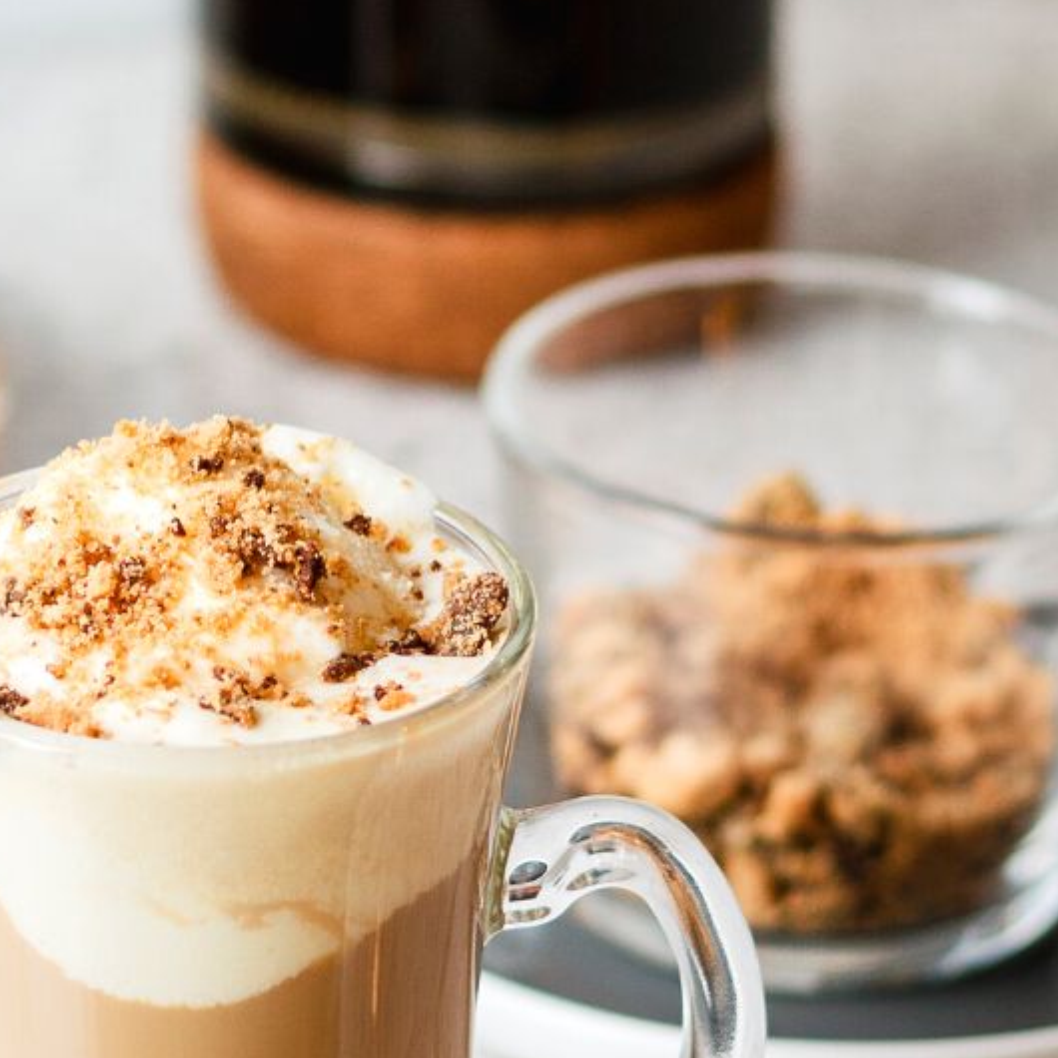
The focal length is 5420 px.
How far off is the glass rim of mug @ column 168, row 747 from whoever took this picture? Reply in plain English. About 0.570 meters.
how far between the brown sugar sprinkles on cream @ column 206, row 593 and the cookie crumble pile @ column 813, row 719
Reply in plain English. Approximately 0.156 meters.
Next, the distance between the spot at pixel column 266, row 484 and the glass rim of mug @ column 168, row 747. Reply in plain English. Roughly 0.040 meters.
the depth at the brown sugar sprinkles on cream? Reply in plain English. 0.585 meters or so.
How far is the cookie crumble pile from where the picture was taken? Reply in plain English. Estimated at 0.716 meters.
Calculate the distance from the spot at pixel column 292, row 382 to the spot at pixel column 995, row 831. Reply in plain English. It comes to 0.228 meters.
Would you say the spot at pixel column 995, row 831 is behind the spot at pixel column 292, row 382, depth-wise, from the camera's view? No
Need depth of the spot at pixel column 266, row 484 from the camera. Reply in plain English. Close to 0.596 meters.
